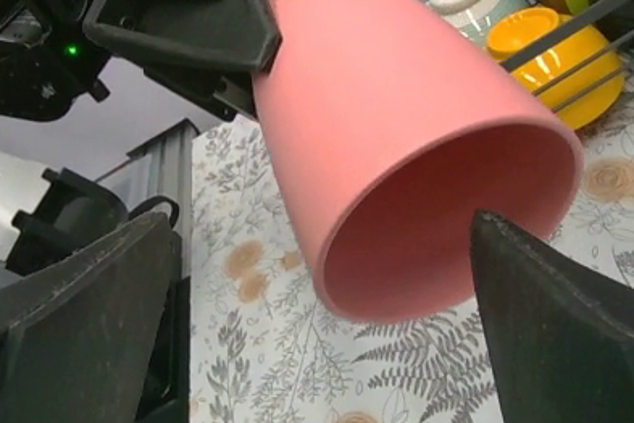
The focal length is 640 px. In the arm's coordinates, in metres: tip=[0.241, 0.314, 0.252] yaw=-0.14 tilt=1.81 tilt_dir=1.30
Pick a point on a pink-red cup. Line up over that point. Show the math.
Pink-red cup: pixel (400, 133)
Going straight down, the gripper lands at: (318, 225)
Gap right in the image ≈ 0.026 m
Gap up in the image ≈ 0.006 m
Image right, in the arm's axes = (cos(yaw), sin(yaw)) = (cos(-0.14), sin(-0.14)) = (0.990, -0.140)
Image up, in the arm's axes = (-sin(yaw), cos(yaw)) = (0.140, 0.990)
Move = gap right × image right + gap up × image up = 0.026 × (0.990, -0.140) + 0.006 × (0.140, 0.990) = (0.027, 0.002) m
Goal = tip + move = (0.241, 0.314) + (0.027, 0.002) = (0.268, 0.316) m
Distance to move = √(0.027² + 0.002²) = 0.027 m
Lined up before moving (within 0.02 m)? 0.027 ≥ 0.02, so no
